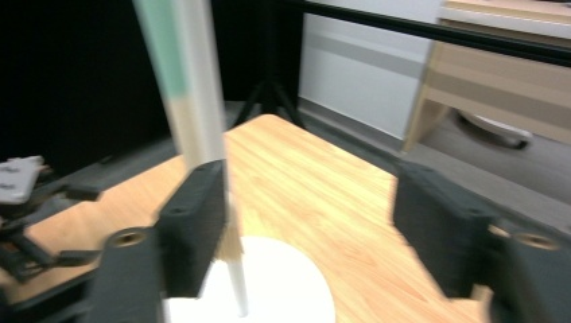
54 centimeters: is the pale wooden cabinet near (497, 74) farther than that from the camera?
yes
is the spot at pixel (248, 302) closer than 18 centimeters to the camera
no
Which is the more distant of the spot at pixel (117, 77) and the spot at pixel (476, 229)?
The spot at pixel (117, 77), it's more distant.
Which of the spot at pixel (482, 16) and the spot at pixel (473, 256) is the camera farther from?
The spot at pixel (482, 16).
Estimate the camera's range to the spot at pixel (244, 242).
41.1 centimeters or so.
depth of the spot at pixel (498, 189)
Approximately 132.8 centimeters.
